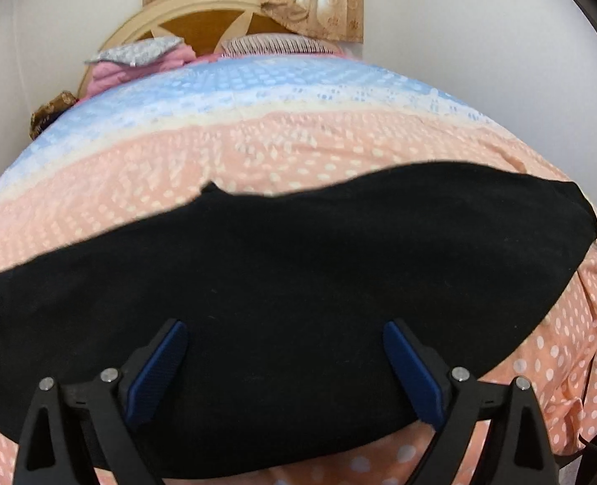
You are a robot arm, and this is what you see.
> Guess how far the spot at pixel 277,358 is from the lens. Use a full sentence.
Measured from the camera, the spot at pixel 277,358 is 99 millimetres away.
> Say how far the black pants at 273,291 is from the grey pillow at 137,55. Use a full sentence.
The actual distance between the black pants at 273,291 and the grey pillow at 137,55 is close to 1348 millimetres.
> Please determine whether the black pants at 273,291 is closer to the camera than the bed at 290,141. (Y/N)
Y.
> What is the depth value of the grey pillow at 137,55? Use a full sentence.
The camera is separated from the grey pillow at 137,55 by 780 millimetres.
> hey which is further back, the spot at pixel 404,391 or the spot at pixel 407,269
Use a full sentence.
Of the spot at pixel 404,391 and the spot at pixel 407,269, the more remote from the camera is the spot at pixel 407,269.
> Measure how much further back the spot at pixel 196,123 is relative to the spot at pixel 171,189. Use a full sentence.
The additional distance from the camera to the spot at pixel 196,123, beyond the spot at pixel 171,189, is 110 millimetres.
